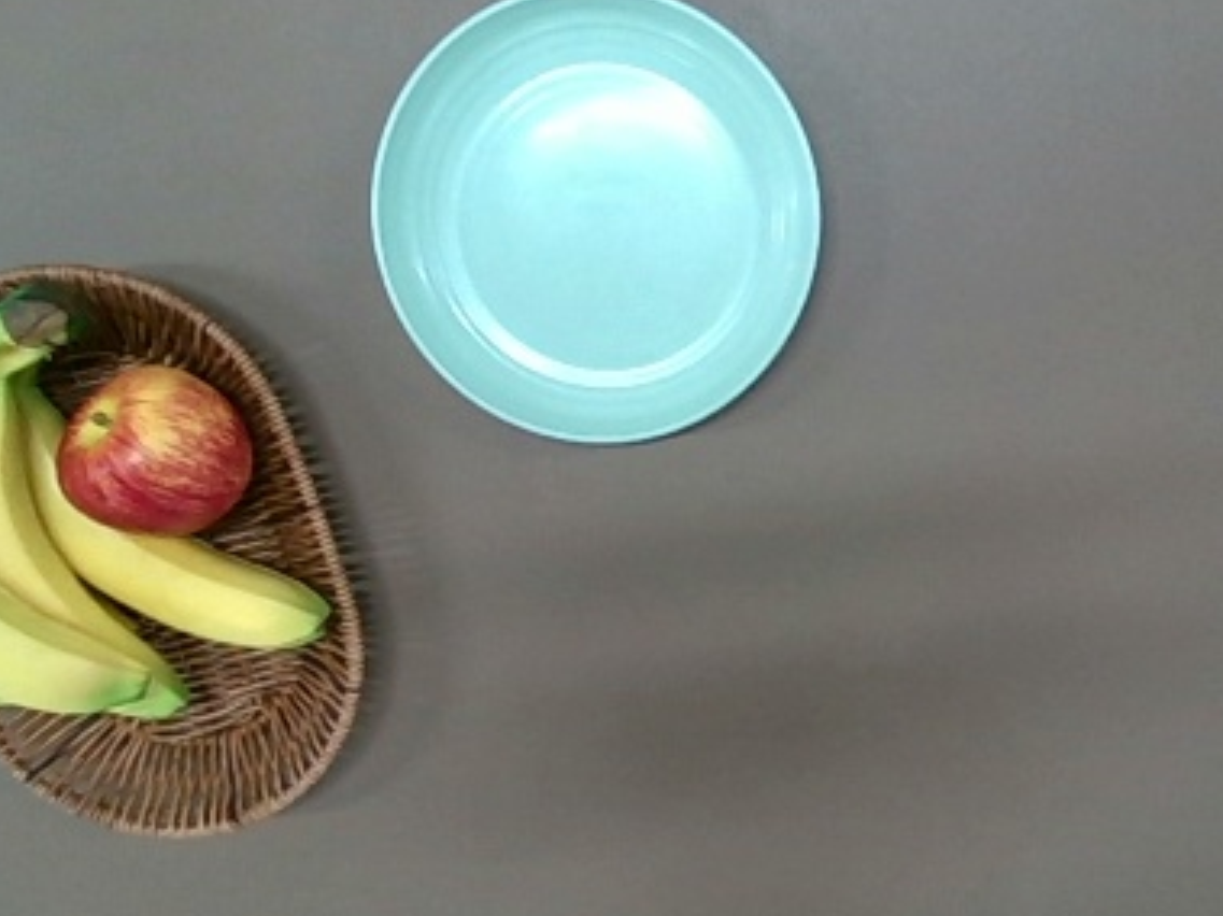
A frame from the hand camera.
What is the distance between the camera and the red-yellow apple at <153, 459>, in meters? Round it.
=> 0.52
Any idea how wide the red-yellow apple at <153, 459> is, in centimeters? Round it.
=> 8
